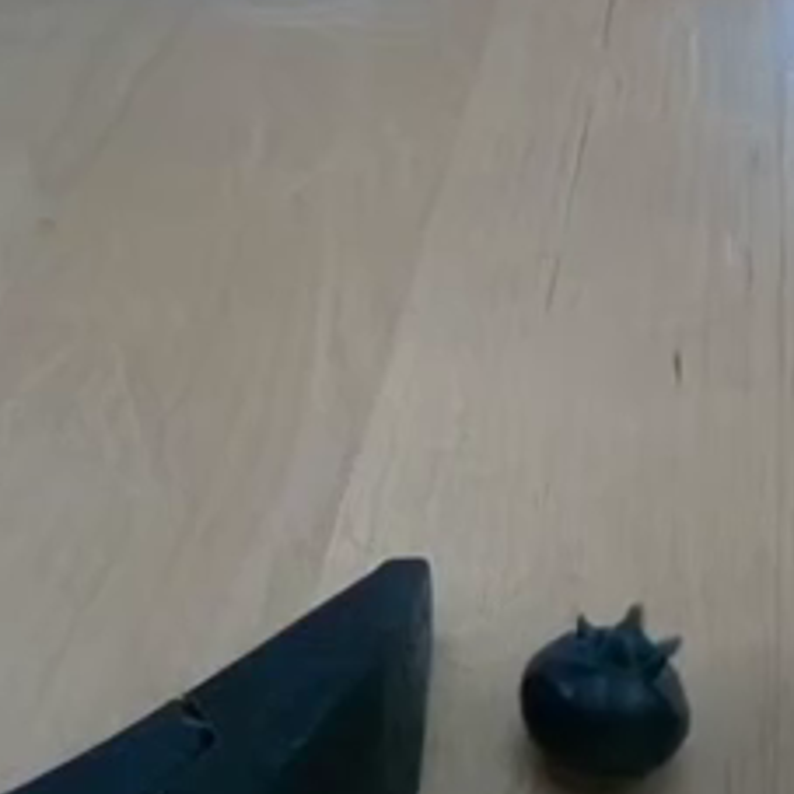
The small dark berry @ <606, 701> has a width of 1.5 cm.
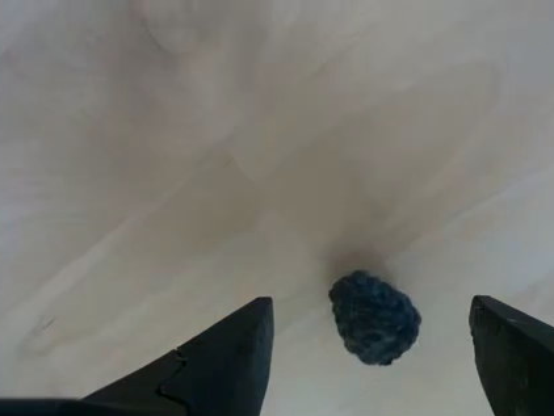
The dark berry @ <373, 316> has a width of 2.9 cm.
